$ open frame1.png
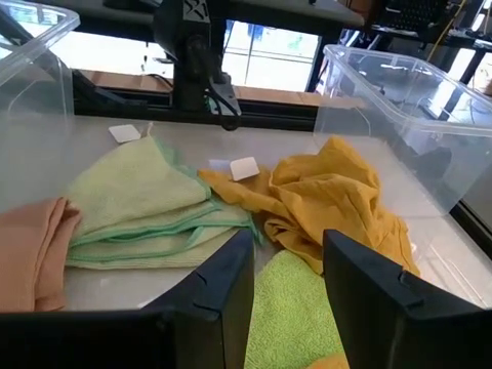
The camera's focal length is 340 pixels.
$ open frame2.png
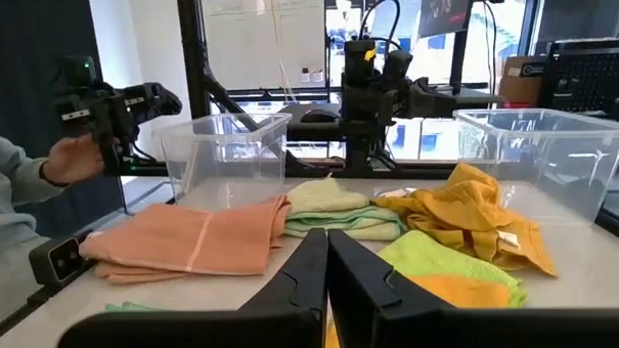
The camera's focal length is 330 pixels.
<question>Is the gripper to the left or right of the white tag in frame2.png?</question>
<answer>left</answer>
